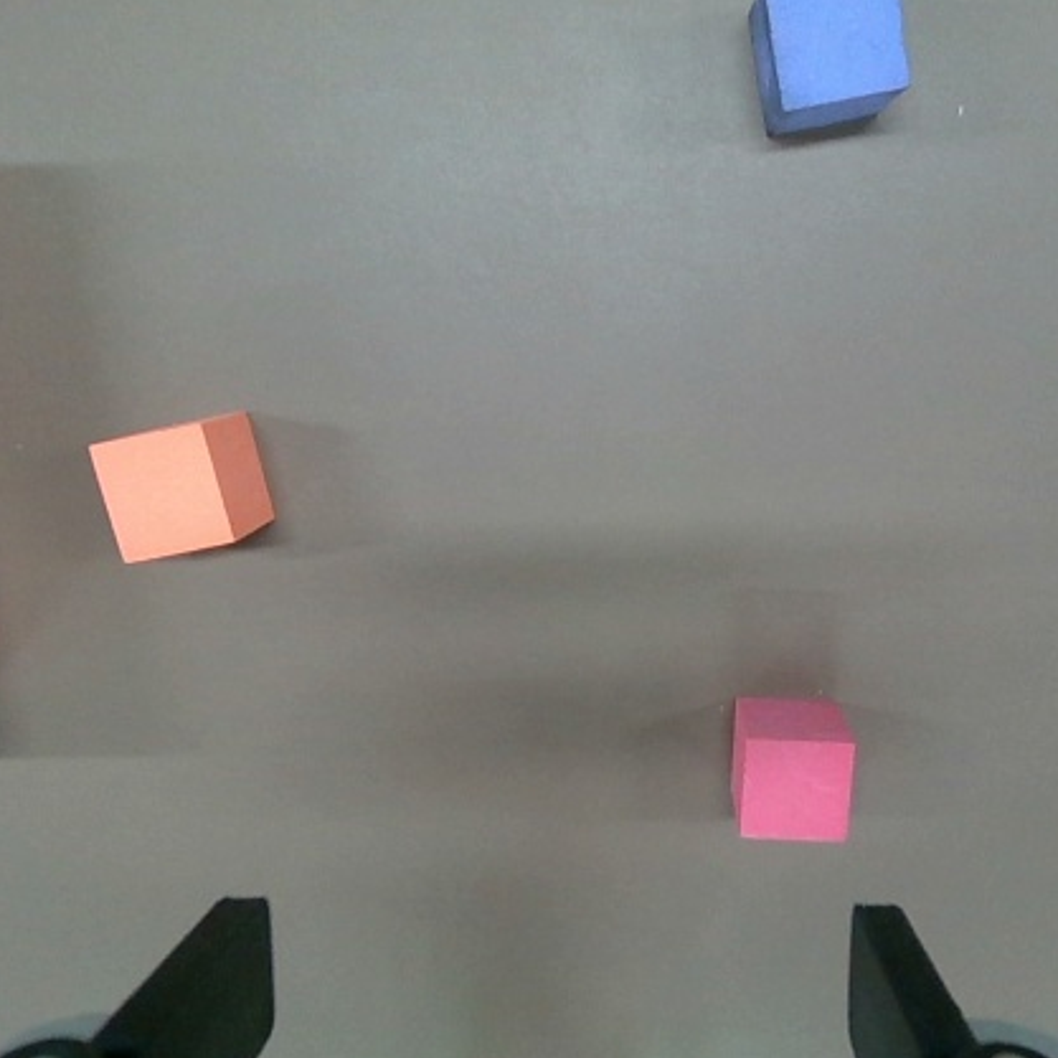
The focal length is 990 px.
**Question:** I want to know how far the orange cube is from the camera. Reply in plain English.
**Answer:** 48.8 centimeters from the camera.

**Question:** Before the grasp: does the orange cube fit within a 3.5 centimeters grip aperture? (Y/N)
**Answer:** N

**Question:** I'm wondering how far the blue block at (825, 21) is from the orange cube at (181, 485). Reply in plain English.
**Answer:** Looks like 37.6 centimeters.

